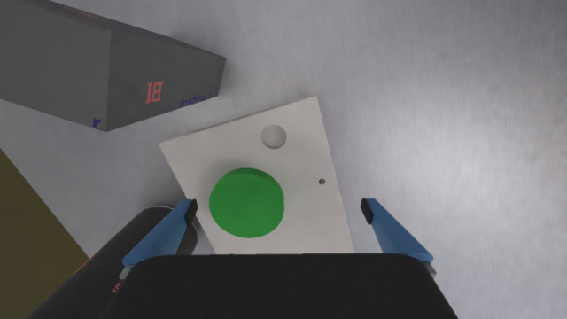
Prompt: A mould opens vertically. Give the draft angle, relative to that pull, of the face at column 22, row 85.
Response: 90°

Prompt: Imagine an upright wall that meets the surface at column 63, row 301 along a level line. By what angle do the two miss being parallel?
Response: 0°

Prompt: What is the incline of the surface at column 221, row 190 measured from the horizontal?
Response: 0°

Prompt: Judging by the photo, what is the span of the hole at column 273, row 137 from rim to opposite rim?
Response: 1.7 cm

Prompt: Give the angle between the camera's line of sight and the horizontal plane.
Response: 69°

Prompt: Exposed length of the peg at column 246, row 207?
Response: 0.9 cm

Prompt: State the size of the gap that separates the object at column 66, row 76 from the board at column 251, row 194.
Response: 1.7 cm

